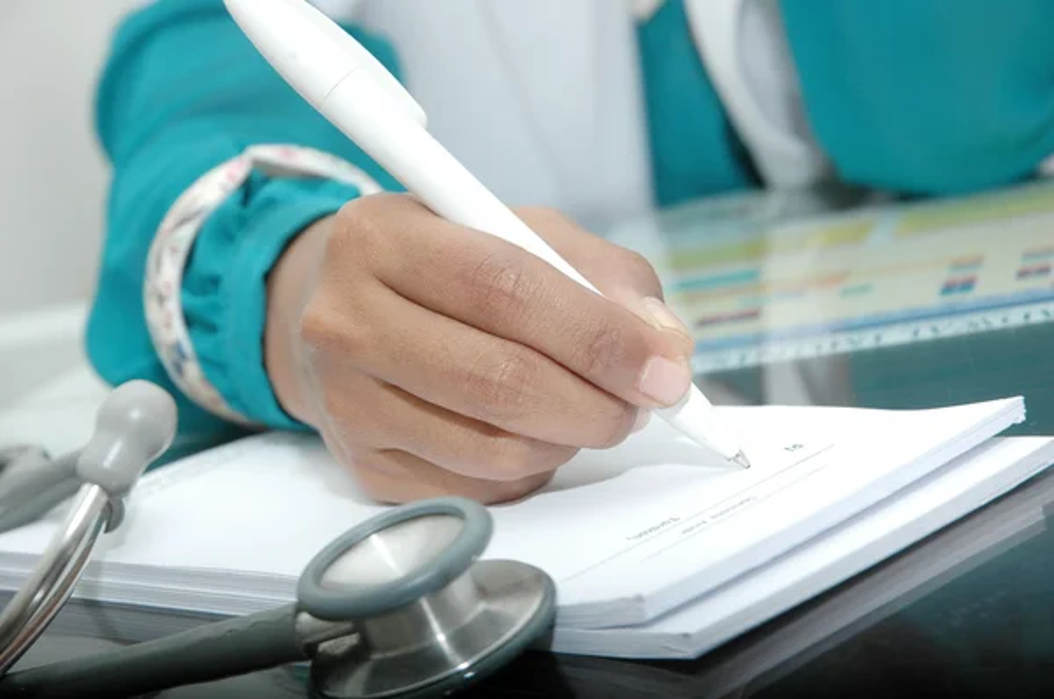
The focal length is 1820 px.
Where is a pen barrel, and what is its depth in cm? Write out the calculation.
Pixel: (429, 165)
Opposite edges: (331, 92), (598, 292)
Size in the image = √((598 - 331)² + (292 - 92)²) = 334 px
Physical size ≈ 7.1 cm
Depth = focal length × physical size / size in the image = 1820 × 7.1 / 334 = 38.7 cm
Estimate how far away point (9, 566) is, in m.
0.428
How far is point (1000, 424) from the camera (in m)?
0.377
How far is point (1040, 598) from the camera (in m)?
0.322
